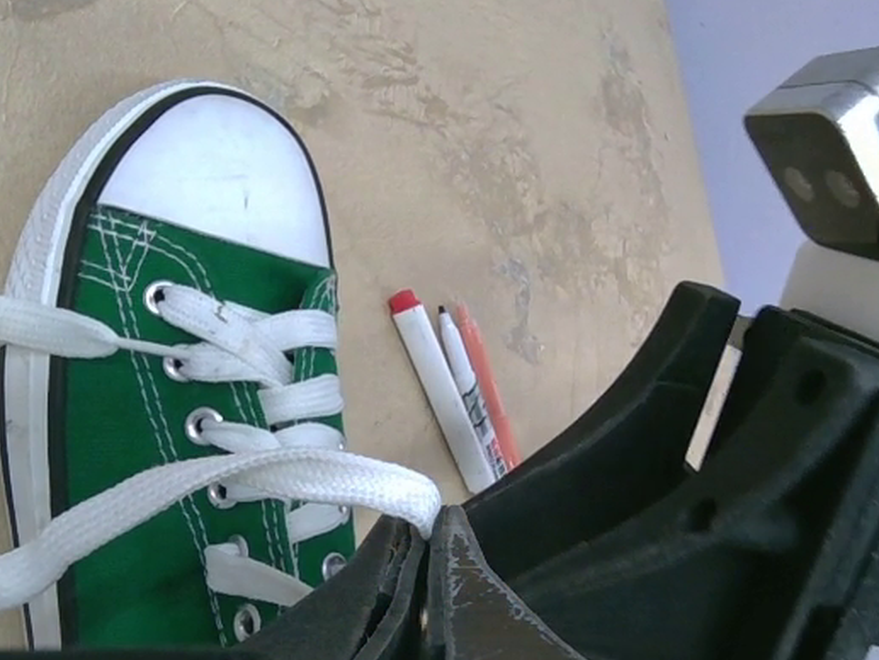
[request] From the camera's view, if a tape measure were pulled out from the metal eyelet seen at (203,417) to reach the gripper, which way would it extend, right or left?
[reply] Right
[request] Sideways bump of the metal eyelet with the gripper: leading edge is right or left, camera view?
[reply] Left
